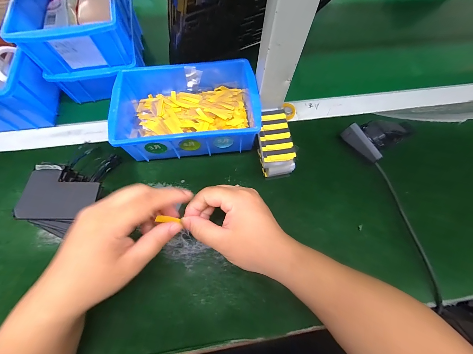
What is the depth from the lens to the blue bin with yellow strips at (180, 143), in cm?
31.2
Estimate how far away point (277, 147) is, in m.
0.287
